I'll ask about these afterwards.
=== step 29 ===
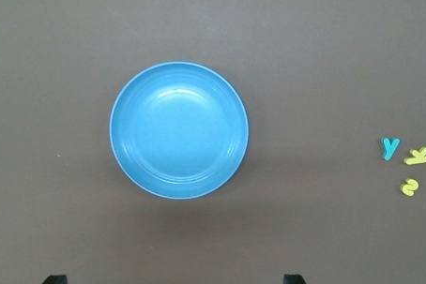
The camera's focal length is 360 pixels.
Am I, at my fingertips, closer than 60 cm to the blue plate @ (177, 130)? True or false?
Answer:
true
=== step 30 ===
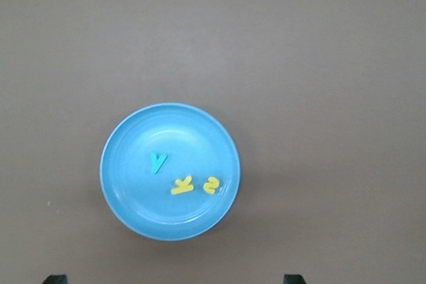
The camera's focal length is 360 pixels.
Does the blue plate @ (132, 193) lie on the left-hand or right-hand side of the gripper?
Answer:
left
